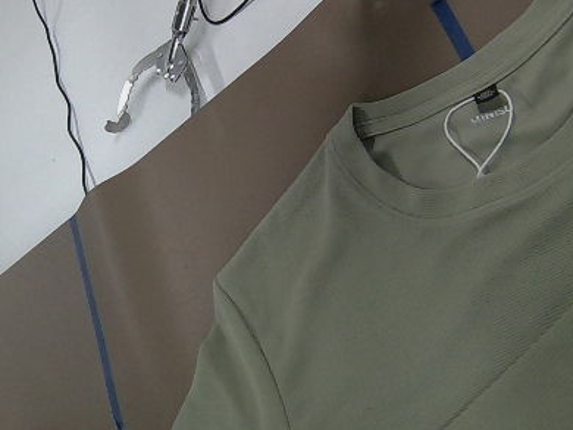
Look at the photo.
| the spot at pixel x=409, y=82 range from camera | 0.45 m |
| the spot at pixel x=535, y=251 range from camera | 0.39 m |
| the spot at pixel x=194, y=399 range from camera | 0.53 m |
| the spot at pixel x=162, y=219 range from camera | 0.58 m |
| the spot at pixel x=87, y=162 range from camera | 0.83 m |
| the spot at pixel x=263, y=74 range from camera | 0.53 m |
